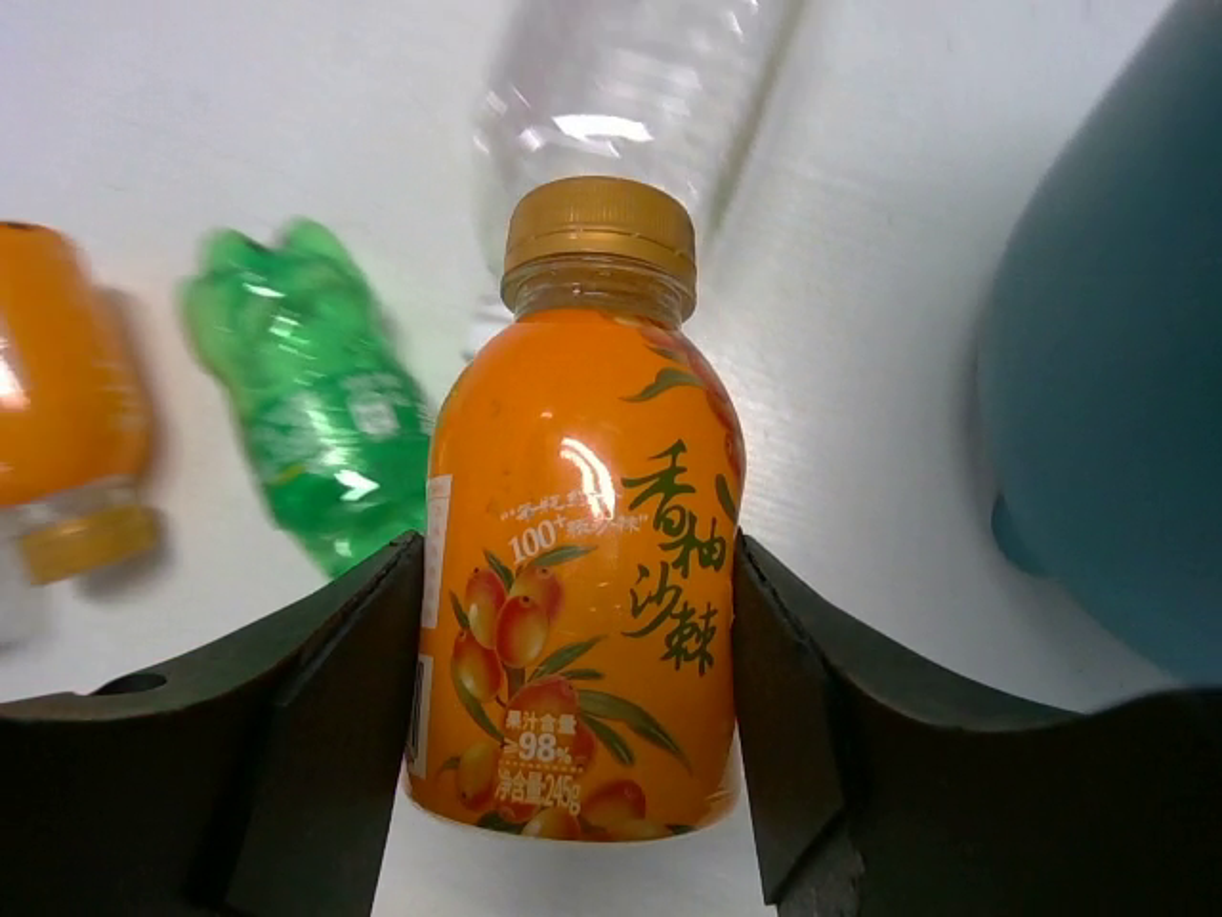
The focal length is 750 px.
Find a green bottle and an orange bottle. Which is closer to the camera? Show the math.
Green bottle: pixel (281, 319), depth ≈ 23.5 cm
Orange bottle: pixel (575, 721), depth ≈ 10.5 cm
Comparison: 10.5 < 23.5
Answer: orange bottle
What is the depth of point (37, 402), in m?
0.236
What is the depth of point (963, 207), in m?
0.274
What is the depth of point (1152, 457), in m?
0.152
